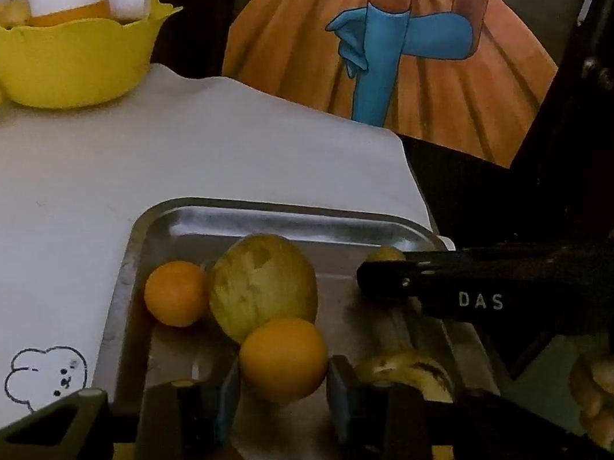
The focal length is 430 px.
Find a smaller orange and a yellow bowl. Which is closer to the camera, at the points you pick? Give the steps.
Smaller orange: at (176, 294), depth ≈ 19.8 cm
Yellow bowl: at (72, 61), depth ≈ 30.7 cm
Compare the depths: 19.8 < 30.7
Closer: smaller orange
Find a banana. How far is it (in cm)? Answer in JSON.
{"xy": [412, 371], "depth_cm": 16.4}
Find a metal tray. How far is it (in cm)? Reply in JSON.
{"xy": [279, 210], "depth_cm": 28.1}
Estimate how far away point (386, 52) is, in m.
0.648
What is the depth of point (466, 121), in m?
0.721
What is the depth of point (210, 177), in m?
0.325
